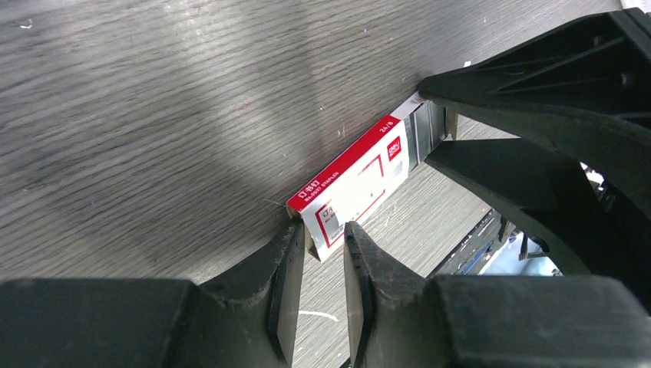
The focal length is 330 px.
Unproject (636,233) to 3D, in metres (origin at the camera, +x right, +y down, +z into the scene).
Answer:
(0.121, 0.018, 0.128)

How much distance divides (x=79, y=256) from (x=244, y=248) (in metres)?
0.056

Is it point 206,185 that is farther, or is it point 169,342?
point 206,185

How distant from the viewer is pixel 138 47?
0.270 feet

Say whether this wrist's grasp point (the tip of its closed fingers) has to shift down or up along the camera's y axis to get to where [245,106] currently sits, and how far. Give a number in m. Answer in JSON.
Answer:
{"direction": "up", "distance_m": 0.044}

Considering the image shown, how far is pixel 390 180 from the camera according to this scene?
169 mm

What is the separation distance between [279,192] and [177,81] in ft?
0.193

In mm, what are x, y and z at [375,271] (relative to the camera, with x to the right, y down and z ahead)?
(13, 22, 85)

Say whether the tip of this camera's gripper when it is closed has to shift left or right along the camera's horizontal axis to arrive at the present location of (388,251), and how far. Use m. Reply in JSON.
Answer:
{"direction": "right", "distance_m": 0.046}

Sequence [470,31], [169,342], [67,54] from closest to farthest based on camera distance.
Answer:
[169,342]
[67,54]
[470,31]

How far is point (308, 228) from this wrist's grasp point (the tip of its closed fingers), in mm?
11

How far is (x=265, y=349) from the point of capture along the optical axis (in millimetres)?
66

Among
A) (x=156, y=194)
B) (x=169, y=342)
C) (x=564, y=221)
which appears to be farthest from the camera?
(x=564, y=221)

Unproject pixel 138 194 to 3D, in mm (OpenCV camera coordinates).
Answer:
(-55, 2, 97)

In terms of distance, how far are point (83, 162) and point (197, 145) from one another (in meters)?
0.030

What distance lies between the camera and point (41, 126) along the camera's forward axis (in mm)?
76

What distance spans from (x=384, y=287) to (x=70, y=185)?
0.082 meters

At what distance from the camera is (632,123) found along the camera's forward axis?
97mm

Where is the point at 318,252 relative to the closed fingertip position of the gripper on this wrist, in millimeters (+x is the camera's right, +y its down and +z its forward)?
(0, 12, 0)

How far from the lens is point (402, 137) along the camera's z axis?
163mm

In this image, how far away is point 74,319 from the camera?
3.2 centimetres

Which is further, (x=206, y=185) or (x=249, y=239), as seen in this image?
(x=249, y=239)

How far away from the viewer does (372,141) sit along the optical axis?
5.97 inches

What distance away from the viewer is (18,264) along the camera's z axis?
83 millimetres

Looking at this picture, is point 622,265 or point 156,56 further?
point 622,265

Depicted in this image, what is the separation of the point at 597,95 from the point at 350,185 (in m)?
0.100

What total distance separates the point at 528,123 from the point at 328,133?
0.078 meters
